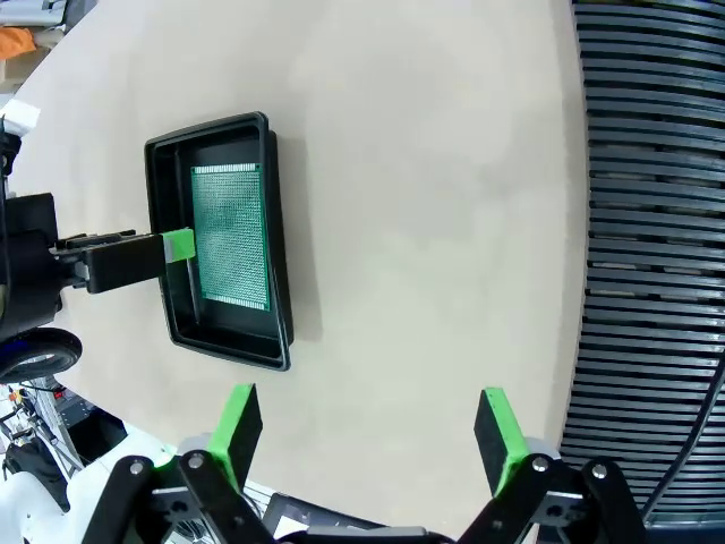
<question>If you measured from the camera, how much farther would the point at 68,189 be than the point at 332,283 (millimeters)? Leave out the unit.</question>
<answer>148</answer>
<question>What is the distance between the point at 653,67 and the point at 580,125, measured point to point (millimeters)? Leave out the unit.</question>
<answer>57</answer>
<question>The point at 170,53 — depth (millimeters)? Leave out the unit.</question>
<answer>304</answer>
<question>Which is further off, the point at 211,510 or the point at 138,260?</question>
<answer>point at 138,260</answer>
<question>Checking: how far is the point at 653,67 from my camera right now (millimeters)? Leave out the unit.</question>
<answer>146</answer>
